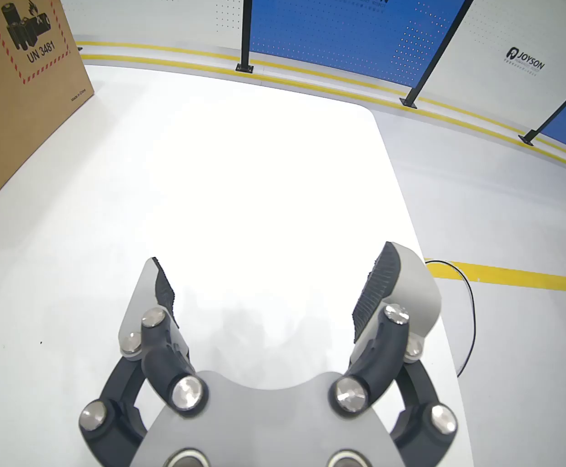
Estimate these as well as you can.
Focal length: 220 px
(1) Say the depth of the surface at (x=298, y=151). Tell me briefly.
Solution: The camera is 32.3 cm from the surface at (x=298, y=151).
(2) Which is closer to where the photo was taken from, the surface at (x=389, y=89) or the surface at (x=263, y=263)? Tell me briefly.
Solution: The nearer one is the surface at (x=263, y=263).
(3) what depth is the surface at (x=79, y=149) at
Tell me briefly.
Solution: 25.8 cm.
(4) What's the range from the camera to the surface at (x=117, y=346)? Tell me briefly.
Solution: It's about 16.5 cm away.
